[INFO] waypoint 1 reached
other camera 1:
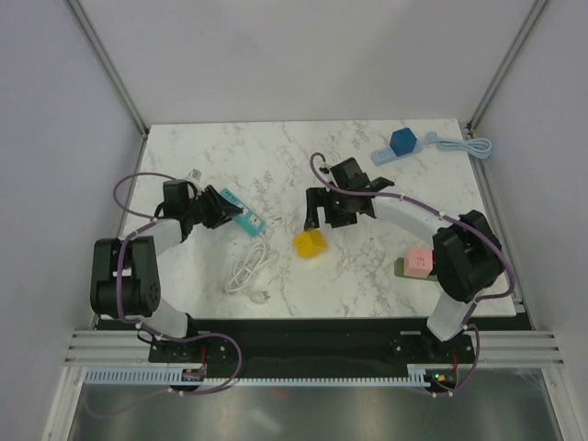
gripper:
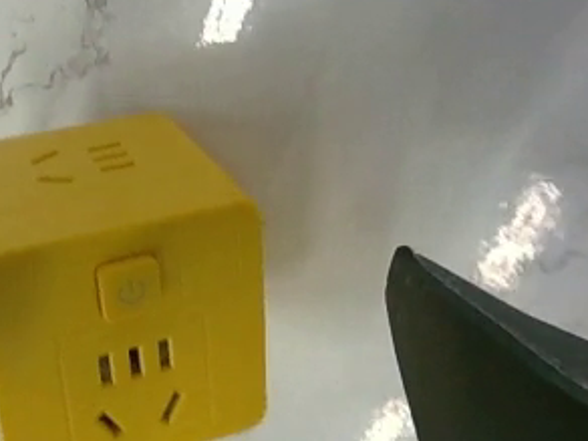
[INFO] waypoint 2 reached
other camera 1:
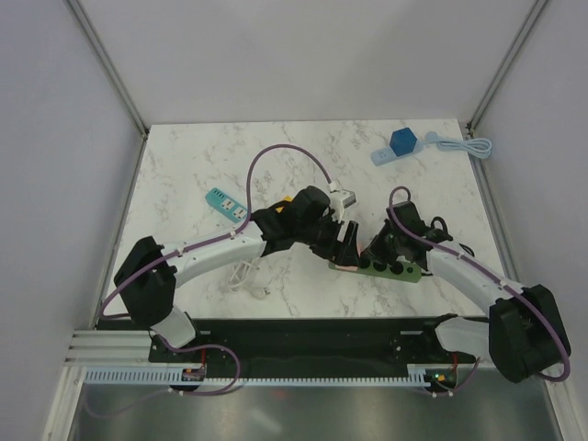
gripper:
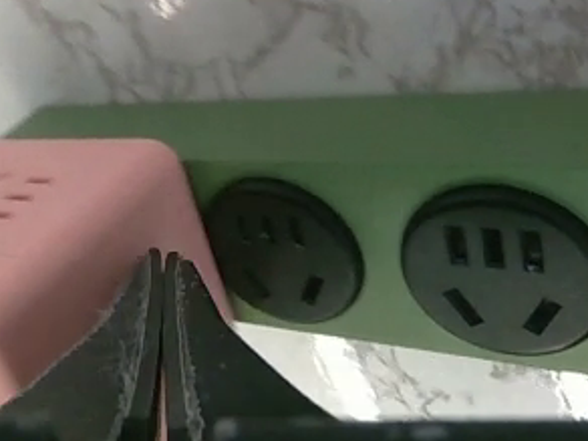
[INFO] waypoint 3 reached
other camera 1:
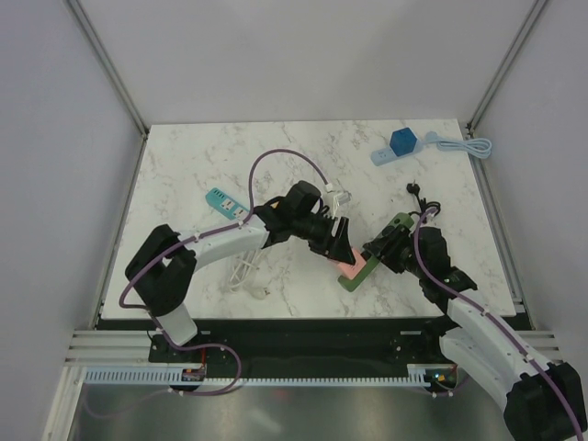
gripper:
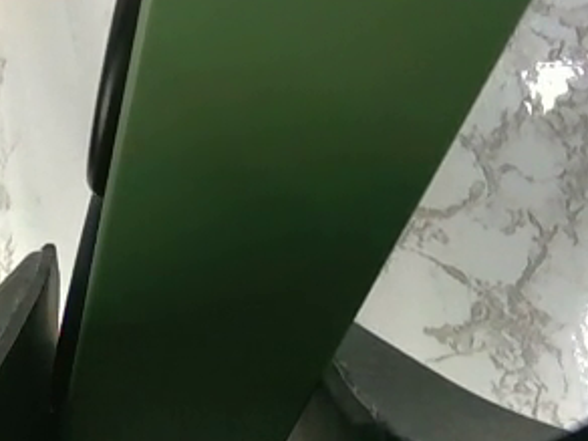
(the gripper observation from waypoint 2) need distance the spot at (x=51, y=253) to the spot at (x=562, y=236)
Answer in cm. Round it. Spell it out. nine centimetres
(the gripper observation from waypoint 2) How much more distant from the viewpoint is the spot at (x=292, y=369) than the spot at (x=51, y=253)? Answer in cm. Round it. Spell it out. ten centimetres
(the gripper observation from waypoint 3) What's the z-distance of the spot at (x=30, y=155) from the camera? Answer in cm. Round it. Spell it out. thirty-three centimetres
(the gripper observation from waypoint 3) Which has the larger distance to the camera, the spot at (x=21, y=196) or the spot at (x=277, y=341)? the spot at (x=21, y=196)
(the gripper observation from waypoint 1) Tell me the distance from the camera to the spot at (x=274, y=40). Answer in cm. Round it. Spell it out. nineteen centimetres
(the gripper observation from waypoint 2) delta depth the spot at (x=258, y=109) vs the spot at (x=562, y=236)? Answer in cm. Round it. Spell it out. four centimetres
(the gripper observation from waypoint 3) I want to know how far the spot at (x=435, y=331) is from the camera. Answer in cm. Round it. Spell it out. twenty-two centimetres
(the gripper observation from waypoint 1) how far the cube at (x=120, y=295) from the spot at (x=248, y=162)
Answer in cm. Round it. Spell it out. six centimetres
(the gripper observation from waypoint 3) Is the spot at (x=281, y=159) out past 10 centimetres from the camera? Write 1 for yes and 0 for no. 0
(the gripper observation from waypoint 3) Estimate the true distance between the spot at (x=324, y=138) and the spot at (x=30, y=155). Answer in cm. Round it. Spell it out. twenty-seven centimetres
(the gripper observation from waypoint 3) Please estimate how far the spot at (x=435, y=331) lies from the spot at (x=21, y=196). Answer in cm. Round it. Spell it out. twenty centimetres
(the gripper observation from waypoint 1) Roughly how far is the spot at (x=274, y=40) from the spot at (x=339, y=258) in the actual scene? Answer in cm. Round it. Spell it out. six centimetres
